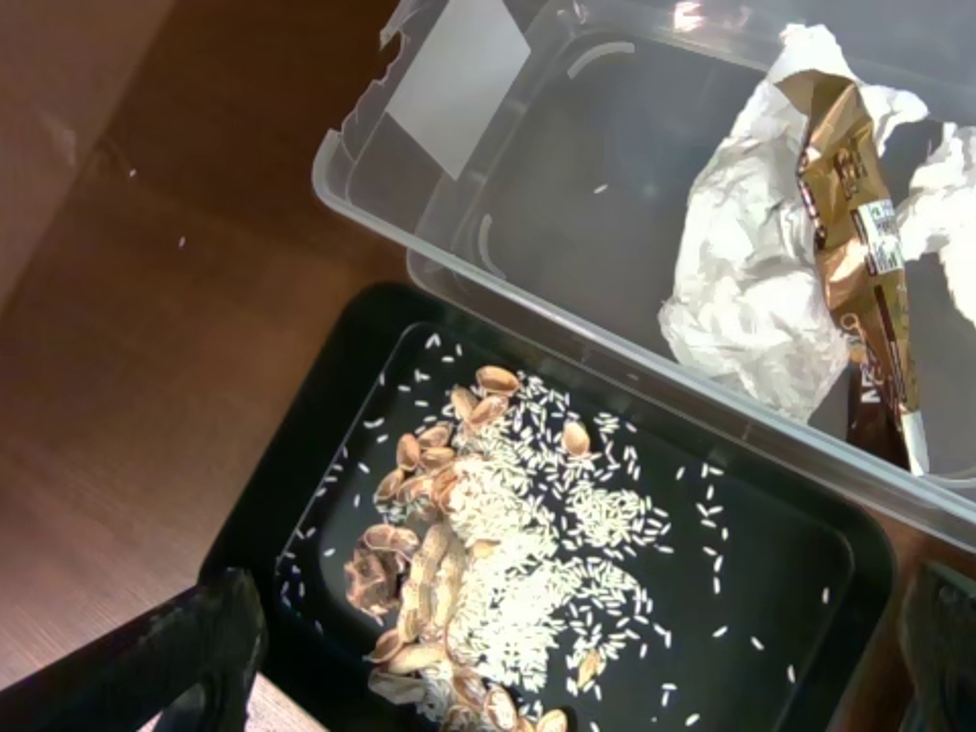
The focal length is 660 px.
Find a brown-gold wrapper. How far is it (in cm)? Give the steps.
Position in the image: (840, 179)
Edges: (823, 280), (904, 264)
Apparent size = √((904 - 823)² + (280 - 264)²) = 83 px
Physical size ≈ 3.1 cm
Depth = focal length × physical size / apparent size = 660 × 3.1 / 83 = 24.7 cm
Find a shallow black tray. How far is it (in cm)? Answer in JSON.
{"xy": [810, 556], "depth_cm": 28.1}
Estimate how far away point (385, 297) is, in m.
0.337
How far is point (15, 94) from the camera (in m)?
0.429
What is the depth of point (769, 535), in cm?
28.7
